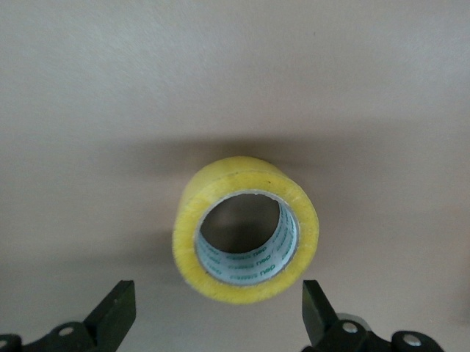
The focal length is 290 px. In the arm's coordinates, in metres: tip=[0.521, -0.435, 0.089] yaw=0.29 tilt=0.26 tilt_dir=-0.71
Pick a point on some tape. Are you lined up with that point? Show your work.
Tape: at (252, 276)
Going straight down, the gripper lands at: (210, 220)
Offset right in the picture ≈ 0.030 m
Offset up in the picture ≈ -0.037 m
Picture right, in the arm's axes = (cos(yaw), sin(yaw)) = (cos(0.29), sin(0.29)) = (0.958, 0.286)
Picture up, in the arm's axes = (-sin(yaw), cos(yaw)) = (-0.286, 0.958)
Move = offset right × picture right + offset up × picture up = 0.030 × (0.958, 0.286) + (-0.037) × (-0.286, 0.958) = (0.039, -0.027) m
New position = tip + move = (0.521, -0.435) + (0.039, -0.027) = (0.560, -0.462) m
Distance to move = √(0.039² + (-0.027)²) = 0.047 m
Lined up (within 0.02 m)? 0.047 ≥ 0.02, so no
